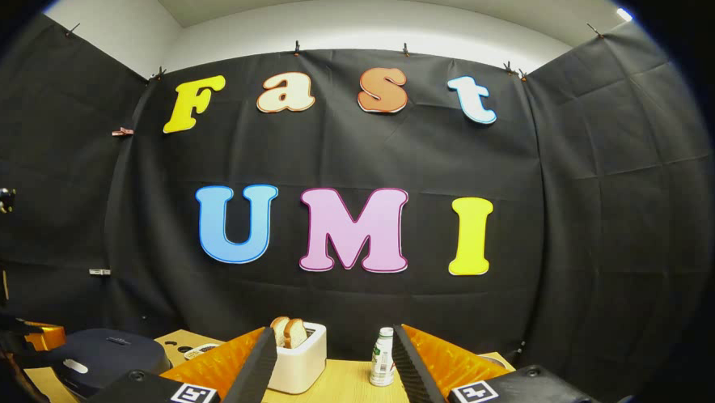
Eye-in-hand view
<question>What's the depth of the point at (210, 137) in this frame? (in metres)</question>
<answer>Depth: 0.899 metres.</answer>
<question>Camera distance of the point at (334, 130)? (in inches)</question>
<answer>I'd say 37.9 inches.</answer>
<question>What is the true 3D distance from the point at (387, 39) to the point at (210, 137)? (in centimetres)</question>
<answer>That's roughly 116.8 centimetres.</answer>
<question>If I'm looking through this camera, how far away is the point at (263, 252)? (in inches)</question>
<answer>Depth: 32.6 inches.</answer>
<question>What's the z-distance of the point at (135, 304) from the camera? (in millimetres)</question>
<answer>Looks like 659 millimetres.</answer>
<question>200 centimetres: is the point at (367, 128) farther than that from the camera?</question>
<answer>No</answer>
